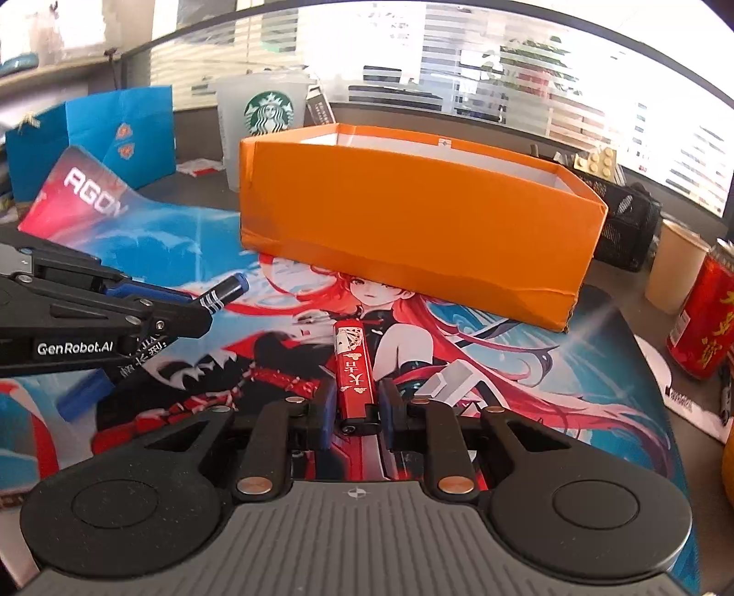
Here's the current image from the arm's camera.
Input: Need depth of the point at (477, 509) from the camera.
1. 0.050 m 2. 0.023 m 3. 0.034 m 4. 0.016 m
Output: 1. 0.050 m
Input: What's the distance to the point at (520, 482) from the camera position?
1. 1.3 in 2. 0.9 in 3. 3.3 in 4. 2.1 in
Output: 4. 2.1 in
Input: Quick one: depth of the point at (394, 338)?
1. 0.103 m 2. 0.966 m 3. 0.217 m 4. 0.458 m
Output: 3. 0.217 m
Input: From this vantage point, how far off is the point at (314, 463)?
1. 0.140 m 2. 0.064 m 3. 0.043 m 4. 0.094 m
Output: 1. 0.140 m
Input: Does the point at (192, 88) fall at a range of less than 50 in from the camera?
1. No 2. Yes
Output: 2. Yes
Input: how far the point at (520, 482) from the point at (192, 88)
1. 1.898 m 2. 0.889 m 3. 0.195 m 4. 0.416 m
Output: 2. 0.889 m
